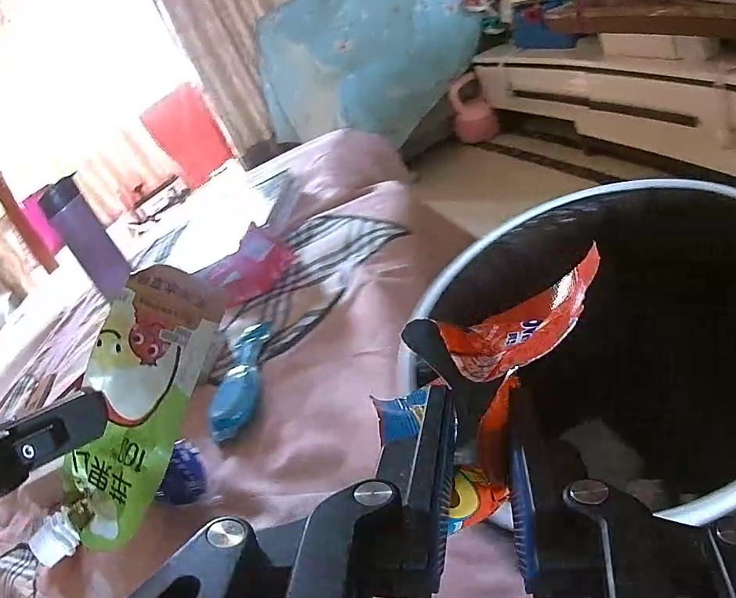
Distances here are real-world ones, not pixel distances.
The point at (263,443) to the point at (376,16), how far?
1.715 metres
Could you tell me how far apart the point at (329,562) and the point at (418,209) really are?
0.371 metres
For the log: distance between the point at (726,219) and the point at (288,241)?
0.372 metres
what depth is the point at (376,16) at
1.570 metres
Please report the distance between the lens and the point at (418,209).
0.411 metres
